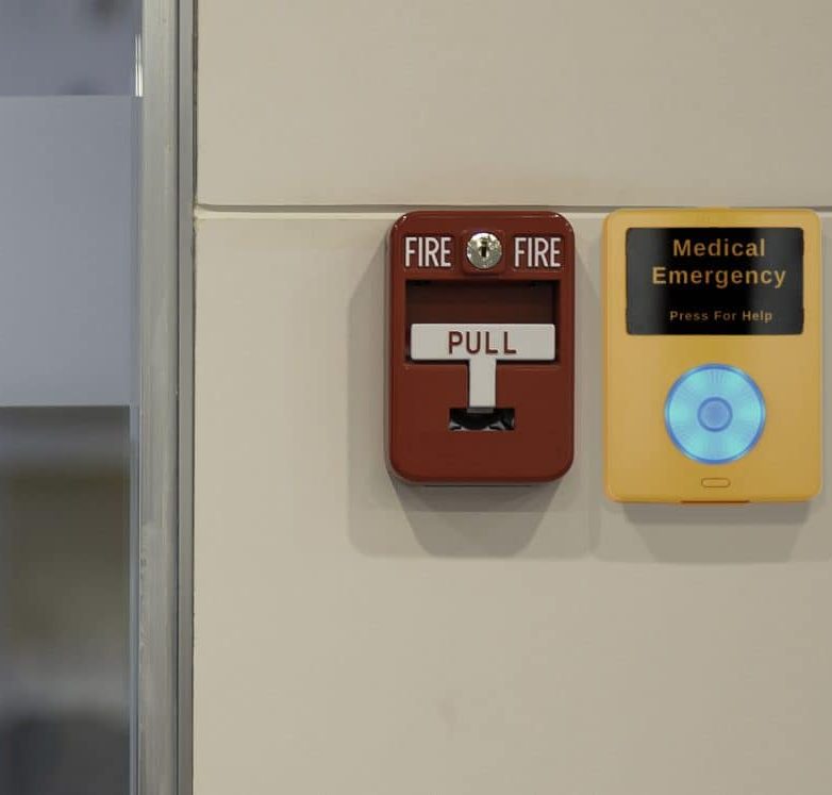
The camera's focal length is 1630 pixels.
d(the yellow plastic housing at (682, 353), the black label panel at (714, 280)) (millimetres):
36
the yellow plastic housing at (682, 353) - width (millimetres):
98
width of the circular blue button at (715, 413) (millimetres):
46
